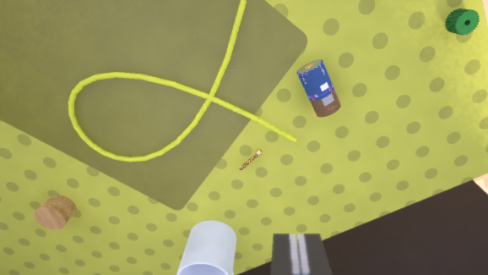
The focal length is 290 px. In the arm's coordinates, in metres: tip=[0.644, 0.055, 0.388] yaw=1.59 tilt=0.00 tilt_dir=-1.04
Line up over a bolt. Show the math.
Bolt: at (251, 159)
Spot straight below the gripper: (277, 67)
Offset right in the picture ≈ -0.035 m
Offset up in the picture ≈ -0.128 m
Picture right, in the arm's axes = (cos(yaw), sin(yaw)) = (cos(1.59), sin(1.59)) = (-0.019, 1.000)
Picture up, in the arm's axes = (-sin(yaw), cos(yaw)) = (-1.000, -0.019)
Move = offset right × picture right + offset up × picture up = -0.035 × (-0.019, 1.000) + (-0.128) × (-1.000, -0.019) = (0.129, -0.033) m
New position = tip + move = (0.644, 0.055) + (0.129, -0.033) = (0.773, 0.022) m
Length of the move = √(0.129² + (-0.033)²) = 0.133 m
Lined up to begin with (within 0.02 m)? 0.133 ≥ 0.02, so no
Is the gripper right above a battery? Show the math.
Battery: at (319, 88)
Spot straight below the gripper: (277, 67)
Offset right in the picture ≈ 0.050 m
Offset up in the picture ≈ -0.017 m
Picture right, in the arm's axes = (cos(yaw), sin(yaw)) = (cos(1.59), sin(1.59)) = (-0.019, 1.000)
Picture up, in the arm's axes = (-sin(yaw), cos(yaw)) = (-1.000, -0.019)
Move = offset right × picture right + offset up × picture up = 0.050 × (-0.019, 1.000) + (-0.017) × (-1.000, -0.019) = (0.016, 0.050) m
New position = tip + move = (0.644, 0.055) + (0.016, 0.050) = (0.660, 0.105) m
Length of the move = √(0.016² + 0.050²) = 0.052 m
Lined up (within 0.02 m)? 0.052 ≥ 0.02, so no
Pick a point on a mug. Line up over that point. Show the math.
Mug: at (209, 250)
Spot straight below the gripper: (277, 67)
Offset right in the picture ≈ -0.097 m
Offset up in the picture ≈ -0.250 m
Picture right, in the arm's axes = (cos(yaw), sin(yaw)) = (cos(1.59), sin(1.59)) = (-0.019, 1.000)
Picture up, in the arm's axes = (-sin(yaw), cos(yaw)) = (-1.000, -0.019)
Move = offset right × picture right + offset up × picture up = -0.097 × (-0.019, 1.000) + (-0.250) × (-1.000, -0.019) = (0.252, -0.092) m
New position = tip + move = (0.644, 0.055) + (0.252, -0.092) = (0.896, -0.037) m
Length of the move = √(0.252² + (-0.092)²) = 0.268 m
Lined up to begin with (within 0.02 m)? 0.268 ≥ 0.02, so no
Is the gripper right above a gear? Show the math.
Gear: at (462, 21)
Spot straight below the gripper: (277, 67)
Offset right in the picture ≈ 0.199 m
Offset up in the picture ≈ 0.052 m
Picture right, in the arm's axes = (cos(yaw), sin(yaw)) = (cos(1.59), sin(1.59)) = (-0.019, 1.000)
Picture up, in the arm's axes = (-sin(yaw), cos(yaw)) = (-1.000, -0.019)
Move = offset right × picture right + offset up × picture up = 0.199 × (-0.019, 1.000) + 0.052 × (-1.000, -0.019) = (-0.056, 0.198) m
New position = tip + move = (0.644, 0.055) + (-0.056, 0.198) = (0.588, 0.253) m
Length of the move = √((-0.056)² + 0.198²) = 0.206 m
Lined up (within 0.02 m)? 0.206 ≥ 0.02, so no
